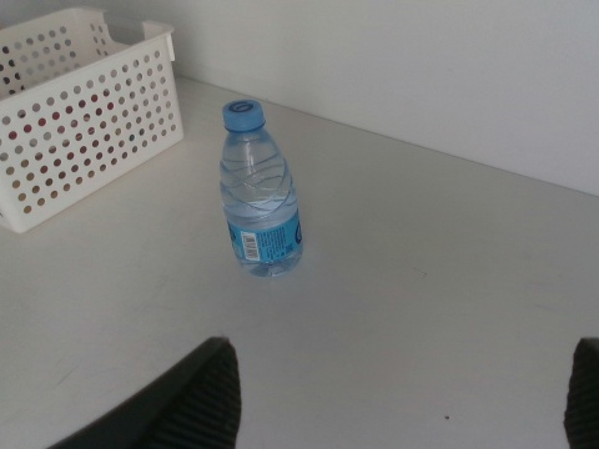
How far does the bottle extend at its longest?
16.7 centimetres.
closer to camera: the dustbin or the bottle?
The bottle.
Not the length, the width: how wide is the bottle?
6.4 centimetres.
